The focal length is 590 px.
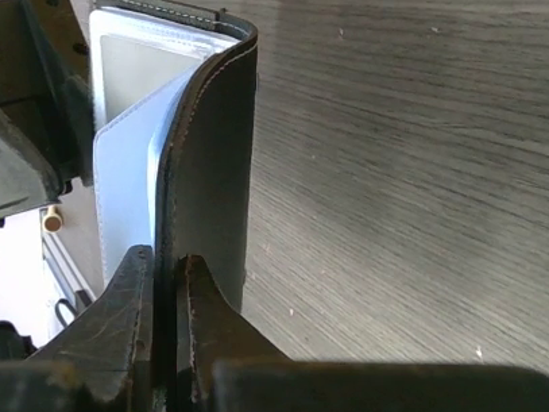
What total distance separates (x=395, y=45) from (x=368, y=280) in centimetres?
8.8

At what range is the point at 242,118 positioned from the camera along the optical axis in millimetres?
158

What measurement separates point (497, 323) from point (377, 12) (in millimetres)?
109

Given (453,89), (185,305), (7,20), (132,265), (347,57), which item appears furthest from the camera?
(7,20)

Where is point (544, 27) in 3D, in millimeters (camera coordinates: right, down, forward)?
(68, -46, 161)

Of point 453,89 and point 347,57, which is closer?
point 453,89

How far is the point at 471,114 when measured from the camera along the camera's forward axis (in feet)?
0.60

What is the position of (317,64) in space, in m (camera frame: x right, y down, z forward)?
(0.016, -0.057, 0.239)

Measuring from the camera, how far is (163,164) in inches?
4.77

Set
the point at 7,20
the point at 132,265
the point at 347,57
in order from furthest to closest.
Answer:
1. the point at 7,20
2. the point at 347,57
3. the point at 132,265

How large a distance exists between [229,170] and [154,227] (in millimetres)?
40

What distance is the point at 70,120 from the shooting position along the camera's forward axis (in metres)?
0.25

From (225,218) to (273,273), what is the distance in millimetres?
135

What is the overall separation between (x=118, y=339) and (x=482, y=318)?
0.14m

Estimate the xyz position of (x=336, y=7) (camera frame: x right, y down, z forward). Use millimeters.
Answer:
(22, -75, 224)

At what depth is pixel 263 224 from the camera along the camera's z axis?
0.958 feet

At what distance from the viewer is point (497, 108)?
17.6 cm

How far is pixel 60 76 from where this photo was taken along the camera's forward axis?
0.25m

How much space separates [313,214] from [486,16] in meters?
0.11

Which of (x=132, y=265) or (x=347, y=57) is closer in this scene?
(x=132, y=265)

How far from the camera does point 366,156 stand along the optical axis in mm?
224

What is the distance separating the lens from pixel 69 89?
24.9 centimetres

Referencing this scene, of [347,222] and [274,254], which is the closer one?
[347,222]
